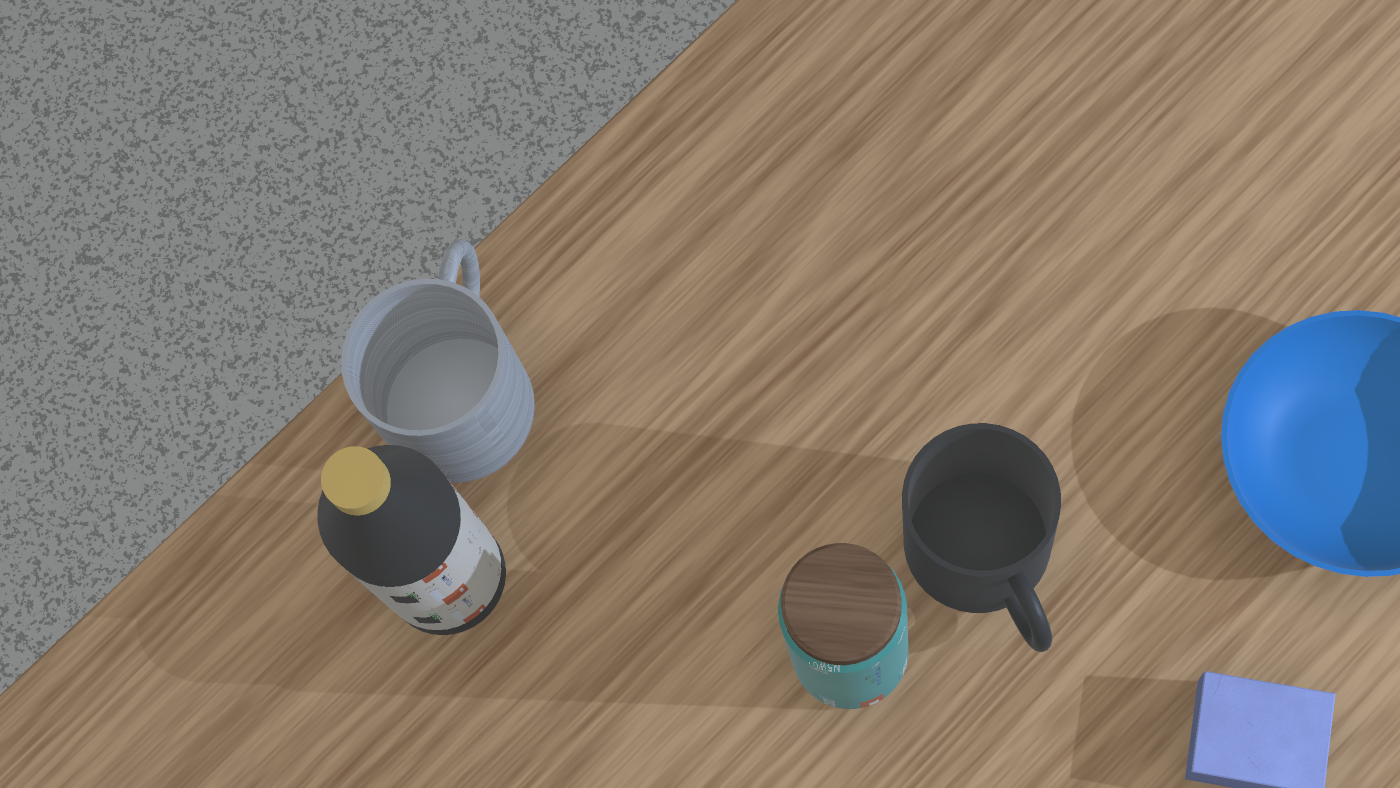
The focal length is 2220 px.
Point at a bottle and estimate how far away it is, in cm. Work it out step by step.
Pixel: (410, 538)
Endpoints: (362, 583), (455, 489)
Span in the image = √((455 − 362)² + (583 − 489)²) = 132 px
True span ≈ 6.4 cm
Distance from the camera = focal length × true span ÷ span in the image = 2220 × 6.4 ÷ 132 = 107.6 cm
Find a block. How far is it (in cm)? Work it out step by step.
Pixel: (1259, 734)
Endpoints: (1192, 726), (1329, 744)
Span in the image = √((1329 − 1192)² + (744 − 726)²) = 138 px
True span ≈ 6.9 cm
Distance from the camera = focal length × true span ÷ span in the image = 2220 × 6.9 ÷ 138 = 111.0 cm
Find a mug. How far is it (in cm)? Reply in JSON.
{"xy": [983, 523], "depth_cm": 120.4}
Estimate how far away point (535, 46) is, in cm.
210.0
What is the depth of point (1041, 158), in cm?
126.8
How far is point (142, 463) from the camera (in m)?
2.015
